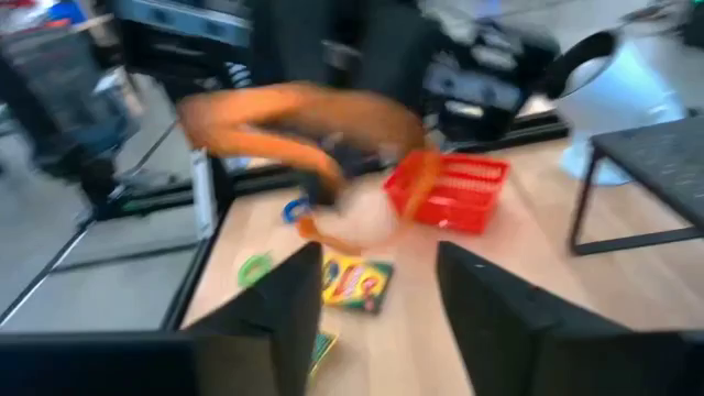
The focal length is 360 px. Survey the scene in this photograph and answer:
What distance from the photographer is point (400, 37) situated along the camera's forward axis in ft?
0.418

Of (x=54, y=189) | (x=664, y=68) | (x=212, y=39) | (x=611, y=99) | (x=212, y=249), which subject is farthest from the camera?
(x=54, y=189)

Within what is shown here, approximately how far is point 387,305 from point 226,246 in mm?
287

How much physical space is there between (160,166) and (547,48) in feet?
10.630

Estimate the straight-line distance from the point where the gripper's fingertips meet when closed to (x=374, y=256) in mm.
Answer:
378

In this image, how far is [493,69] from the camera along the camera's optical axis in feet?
0.540

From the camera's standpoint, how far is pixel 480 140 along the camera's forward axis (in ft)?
0.604

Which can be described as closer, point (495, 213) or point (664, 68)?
point (495, 213)

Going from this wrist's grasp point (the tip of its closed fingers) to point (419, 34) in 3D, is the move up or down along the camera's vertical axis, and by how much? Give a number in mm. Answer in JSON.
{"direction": "up", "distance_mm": 77}

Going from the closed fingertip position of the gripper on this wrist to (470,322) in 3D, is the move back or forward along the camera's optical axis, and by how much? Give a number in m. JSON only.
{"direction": "back", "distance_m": 0.025}

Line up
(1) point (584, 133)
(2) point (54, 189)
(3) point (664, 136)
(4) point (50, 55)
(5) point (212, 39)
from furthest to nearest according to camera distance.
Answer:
(2) point (54, 189), (4) point (50, 55), (1) point (584, 133), (3) point (664, 136), (5) point (212, 39)

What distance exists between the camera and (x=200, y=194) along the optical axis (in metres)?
0.607

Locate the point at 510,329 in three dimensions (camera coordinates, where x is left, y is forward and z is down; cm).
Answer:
(-3.0, 6.7, 2.5)

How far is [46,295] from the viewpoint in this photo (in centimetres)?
189.6

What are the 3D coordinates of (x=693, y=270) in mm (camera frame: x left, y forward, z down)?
(-360, 372, 77)

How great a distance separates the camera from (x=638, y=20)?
324.1 cm

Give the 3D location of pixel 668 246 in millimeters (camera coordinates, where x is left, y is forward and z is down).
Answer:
(-359, 400, 57)

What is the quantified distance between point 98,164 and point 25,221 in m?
2.815

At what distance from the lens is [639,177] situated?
285 millimetres

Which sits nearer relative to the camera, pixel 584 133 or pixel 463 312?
pixel 463 312

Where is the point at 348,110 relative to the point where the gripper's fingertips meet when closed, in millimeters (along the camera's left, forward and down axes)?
(11, 3, -45)

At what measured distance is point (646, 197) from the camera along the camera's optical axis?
468 mm

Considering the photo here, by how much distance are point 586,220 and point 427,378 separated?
296 millimetres

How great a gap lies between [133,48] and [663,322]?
466 millimetres

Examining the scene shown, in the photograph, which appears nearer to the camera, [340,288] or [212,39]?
[212,39]

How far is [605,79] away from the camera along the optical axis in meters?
0.416

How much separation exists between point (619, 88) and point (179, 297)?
621mm
